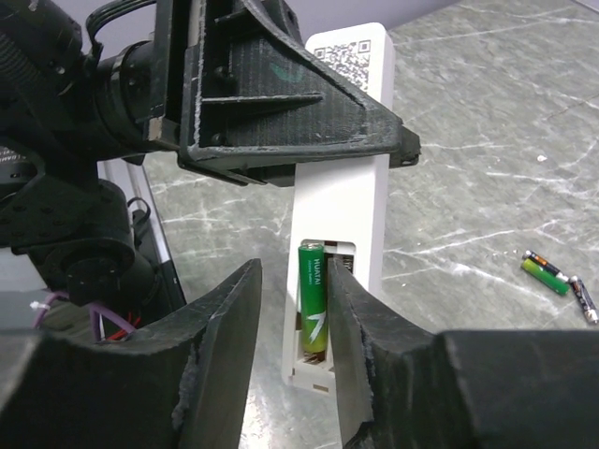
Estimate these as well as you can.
Question: Pixel (x=482, y=337) is how far from the camera?
Options: 1.7 cm | 3.5 cm | 7.0 cm
Answer: 3.5 cm

Question: Tell me how far into the scene the remote control @ (x=343, y=201) sits, measured from the camera.
Options: 41.5 cm | 24.7 cm | 14.7 cm | 69.8 cm
Answer: 14.7 cm

Question: Can you tell me whether pixel (x=577, y=218) or pixel (x=36, y=205) is closer to the camera?
Options: pixel (x=36, y=205) | pixel (x=577, y=218)
Answer: pixel (x=36, y=205)

Question: Compute the depth of pixel (x=159, y=163) in camera coordinates.
Options: 49.6 cm | 239.7 cm | 141.8 cm | 83.9 cm
Answer: 49.6 cm

Question: the depth at pixel (x=576, y=154)?
Options: 178.9 cm | 87.2 cm | 366.8 cm | 42.5 cm
Answer: 42.5 cm

Question: Pixel (x=307, y=173) — depth?
Options: 21.9 cm | 10.9 cm | 7.7 cm | 15.4 cm
Answer: 15.4 cm

Question: Give the depth of pixel (x=440, y=163) relative to the camera.
Options: 112.9 cm | 44.1 cm | 180.6 cm | 70.6 cm
Answer: 44.1 cm

Question: If you measured straight from the remote control @ (x=343, y=201) to pixel (x=576, y=154) with a ruler, what would you get?
Options: 22.7 cm | 41.6 cm
Answer: 41.6 cm

